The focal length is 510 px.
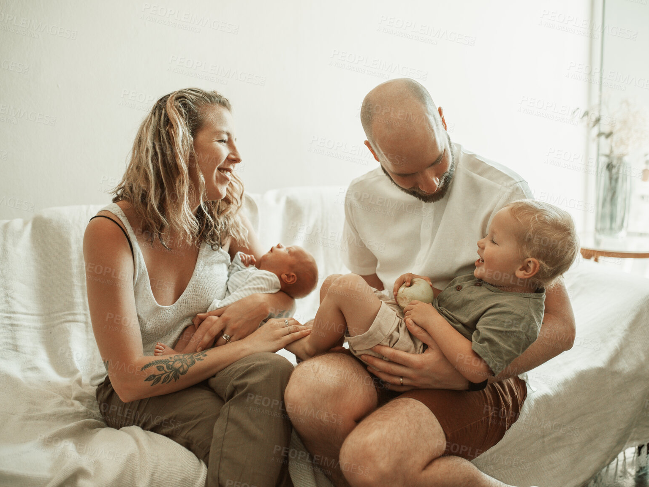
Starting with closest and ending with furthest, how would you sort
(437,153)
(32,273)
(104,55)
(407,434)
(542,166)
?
1. (407,434)
2. (437,153)
3. (32,273)
4. (104,55)
5. (542,166)

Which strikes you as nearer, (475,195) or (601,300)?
(475,195)

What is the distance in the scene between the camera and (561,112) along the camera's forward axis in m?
3.59

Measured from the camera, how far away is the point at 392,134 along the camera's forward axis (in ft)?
4.35

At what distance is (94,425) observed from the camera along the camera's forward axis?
1.39m

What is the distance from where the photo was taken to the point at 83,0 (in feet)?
6.93

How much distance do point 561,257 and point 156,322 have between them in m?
1.08

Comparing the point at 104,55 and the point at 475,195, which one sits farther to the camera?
the point at 104,55

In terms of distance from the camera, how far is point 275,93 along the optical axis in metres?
2.57

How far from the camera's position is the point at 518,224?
1.22 metres

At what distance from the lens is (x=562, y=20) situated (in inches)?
135

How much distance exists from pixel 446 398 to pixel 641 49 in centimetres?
305

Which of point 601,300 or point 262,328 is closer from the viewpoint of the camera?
point 262,328

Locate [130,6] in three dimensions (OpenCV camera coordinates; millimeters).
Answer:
(-827, -1013, 2205)

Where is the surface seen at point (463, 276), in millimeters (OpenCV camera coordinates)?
(385, 91, 1401)

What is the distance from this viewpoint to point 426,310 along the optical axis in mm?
1270

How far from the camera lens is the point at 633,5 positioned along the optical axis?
3.22 meters

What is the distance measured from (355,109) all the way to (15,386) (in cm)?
206

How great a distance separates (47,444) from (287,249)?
2.84ft

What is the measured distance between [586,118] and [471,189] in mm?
2647

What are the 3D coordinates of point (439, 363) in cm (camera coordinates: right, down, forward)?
(28, 29, 122)

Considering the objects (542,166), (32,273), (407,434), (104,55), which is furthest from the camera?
(542,166)

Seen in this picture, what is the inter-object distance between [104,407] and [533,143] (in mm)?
3159
